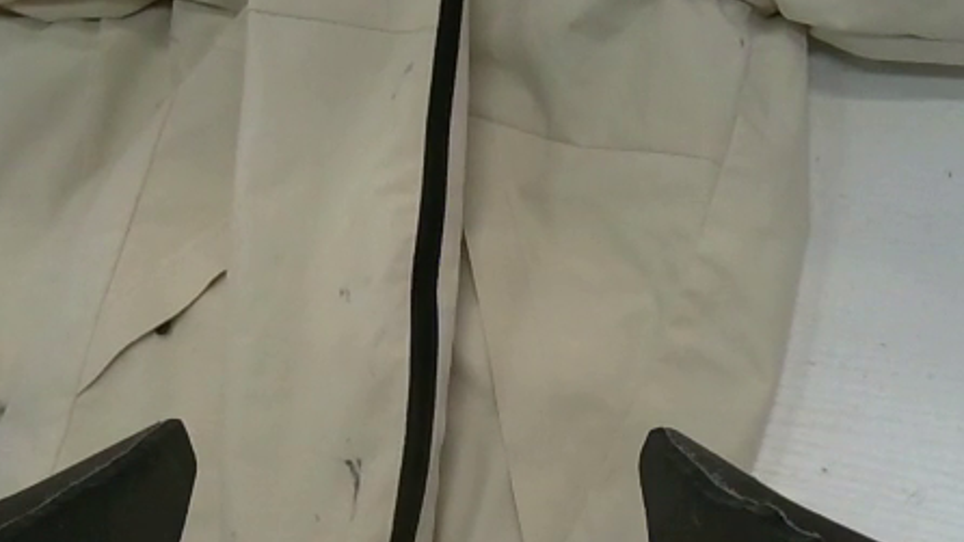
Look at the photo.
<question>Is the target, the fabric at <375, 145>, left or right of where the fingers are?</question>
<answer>Left.</answer>
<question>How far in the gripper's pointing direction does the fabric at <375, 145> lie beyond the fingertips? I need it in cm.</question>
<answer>About 21.7 cm.</answer>
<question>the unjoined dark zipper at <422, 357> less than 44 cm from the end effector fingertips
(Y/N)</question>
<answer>Y.</answer>
